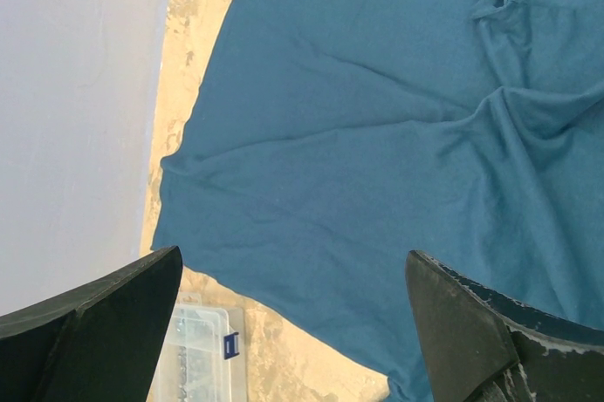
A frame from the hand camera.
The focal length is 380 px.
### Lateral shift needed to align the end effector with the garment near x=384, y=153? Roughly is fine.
I'd say 8 cm to the right.

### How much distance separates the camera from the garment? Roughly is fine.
That's 38 cm.

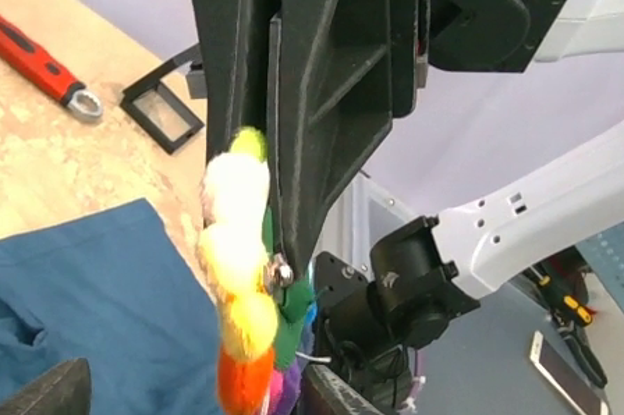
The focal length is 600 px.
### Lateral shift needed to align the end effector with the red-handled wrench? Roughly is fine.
I'd say 13 cm to the left.

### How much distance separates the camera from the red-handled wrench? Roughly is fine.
That's 52 cm.

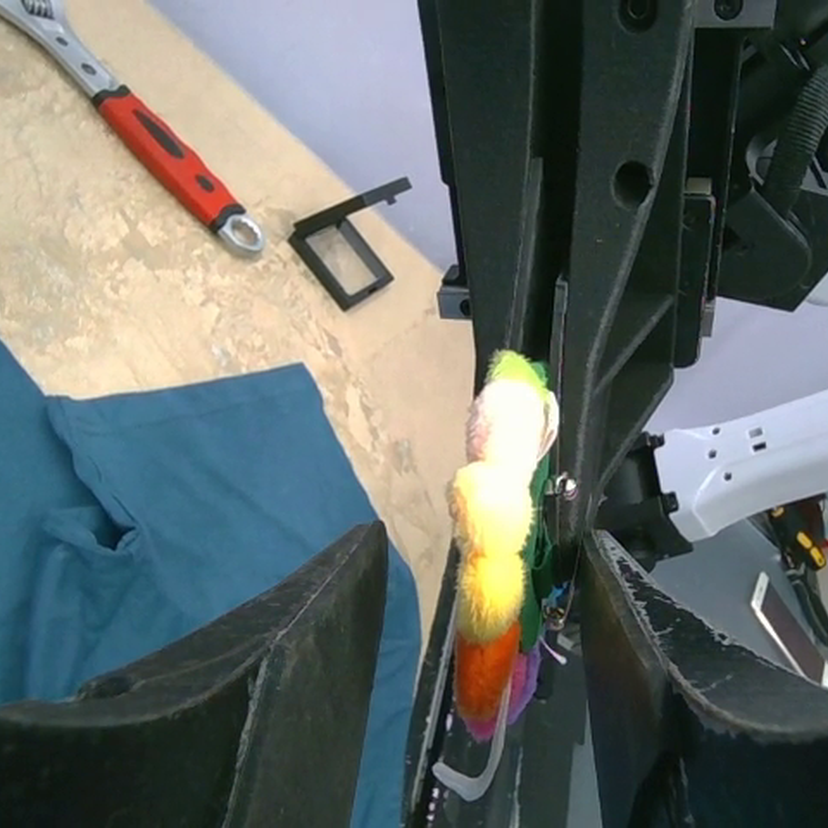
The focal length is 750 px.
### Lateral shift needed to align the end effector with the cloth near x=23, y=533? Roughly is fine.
I'd say 22 cm to the left.

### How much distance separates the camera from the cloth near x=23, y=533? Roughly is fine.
That's 34 cm.

